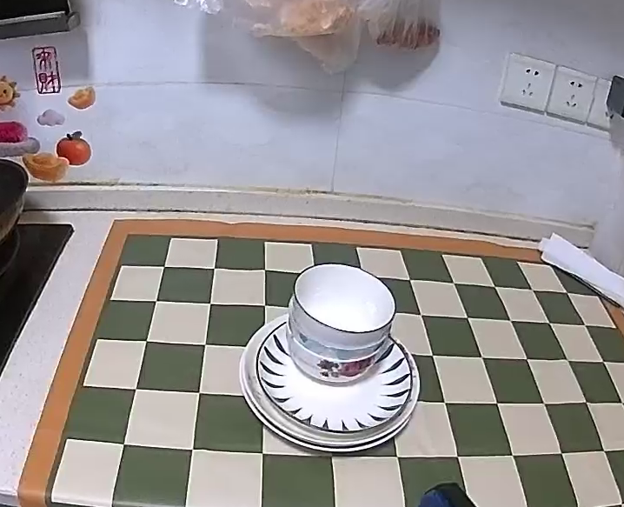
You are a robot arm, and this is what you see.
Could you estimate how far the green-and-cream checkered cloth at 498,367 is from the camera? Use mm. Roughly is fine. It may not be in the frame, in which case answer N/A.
Maybe 685mm.
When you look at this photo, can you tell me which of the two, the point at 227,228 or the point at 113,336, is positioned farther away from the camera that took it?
That would be the point at 227,228.
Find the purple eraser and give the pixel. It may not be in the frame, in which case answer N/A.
N/A
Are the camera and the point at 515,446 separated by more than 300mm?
yes
